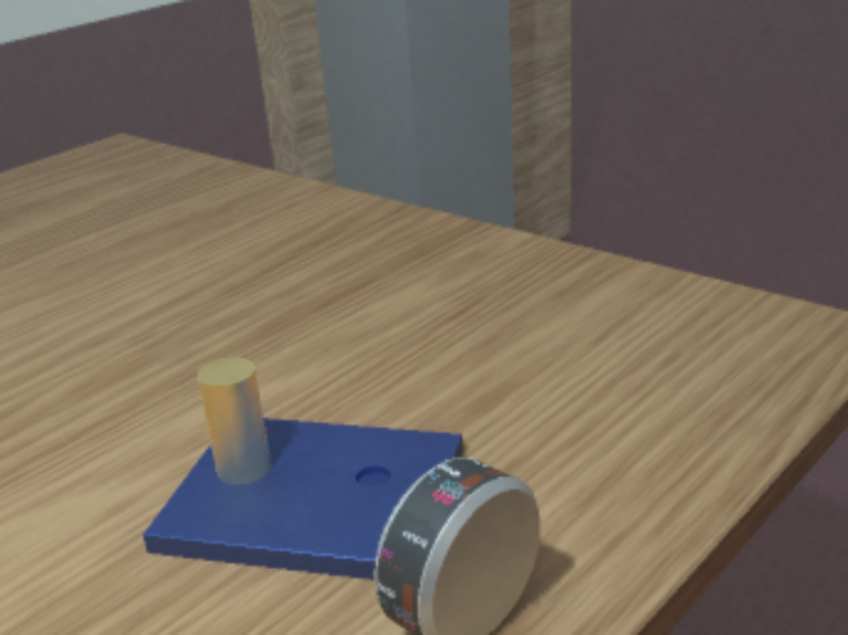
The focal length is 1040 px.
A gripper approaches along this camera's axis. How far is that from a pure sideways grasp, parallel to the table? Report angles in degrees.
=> 27
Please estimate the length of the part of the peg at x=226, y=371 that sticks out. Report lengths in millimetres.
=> 66
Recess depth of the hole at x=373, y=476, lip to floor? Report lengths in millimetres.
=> 5
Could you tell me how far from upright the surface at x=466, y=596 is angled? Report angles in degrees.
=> 0
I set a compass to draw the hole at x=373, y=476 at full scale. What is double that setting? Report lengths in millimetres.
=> 20
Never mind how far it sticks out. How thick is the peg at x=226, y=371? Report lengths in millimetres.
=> 31
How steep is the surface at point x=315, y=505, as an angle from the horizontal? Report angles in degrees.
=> 0
